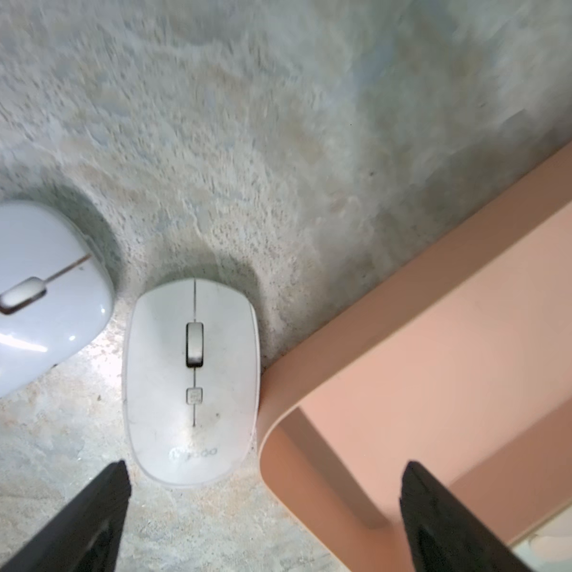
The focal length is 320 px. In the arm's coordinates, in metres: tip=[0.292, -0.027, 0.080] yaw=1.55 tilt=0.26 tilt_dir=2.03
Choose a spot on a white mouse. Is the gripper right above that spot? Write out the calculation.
White mouse: pixel (190, 362)
Where the gripper would land: (236, 374)
Gap right in the image ≈ -0.019 m
Gap up in the image ≈ 0.006 m
Image right, in the arm's axes = (cos(yaw), sin(yaw)) = (cos(1.55), sin(1.55)) = (0.021, 1.000)
Image up, in the arm's axes = (-sin(yaw), cos(yaw)) = (-1.000, 0.021)
Move = gap right × image right + gap up × image up = -0.019 × (0.021, 1.000) + 0.006 × (-1.000, 0.021) = (-0.006, -0.019) m
Target = tip + move = (0.292, -0.027) + (-0.006, -0.019) = (0.286, -0.046) m
Length of the move = √((-0.006)² + (-0.019)²) = 0.01992 m
Lined up (within 0.02 m)? 0.01992 < 0.02, so yes
